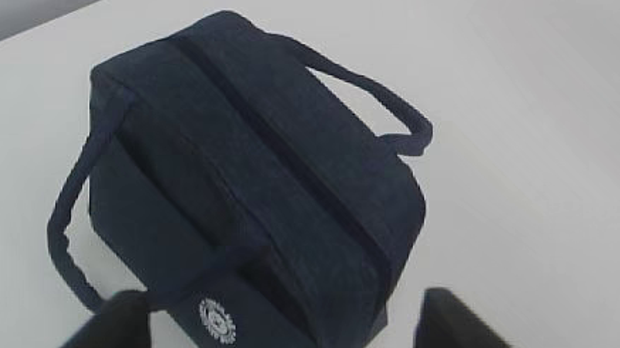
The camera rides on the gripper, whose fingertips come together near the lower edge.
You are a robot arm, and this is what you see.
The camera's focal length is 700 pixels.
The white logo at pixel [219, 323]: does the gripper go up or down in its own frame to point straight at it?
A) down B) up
A
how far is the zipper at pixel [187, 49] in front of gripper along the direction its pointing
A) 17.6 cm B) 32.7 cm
B
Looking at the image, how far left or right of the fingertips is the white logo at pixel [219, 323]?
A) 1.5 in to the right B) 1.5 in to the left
B
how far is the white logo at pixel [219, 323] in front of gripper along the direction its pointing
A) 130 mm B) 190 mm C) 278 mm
C
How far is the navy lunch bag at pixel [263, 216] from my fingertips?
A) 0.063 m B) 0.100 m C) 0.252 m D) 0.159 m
C
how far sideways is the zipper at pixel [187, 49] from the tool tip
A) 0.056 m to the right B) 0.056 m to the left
B
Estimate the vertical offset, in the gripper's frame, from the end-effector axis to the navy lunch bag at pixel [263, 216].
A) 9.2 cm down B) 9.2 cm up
A
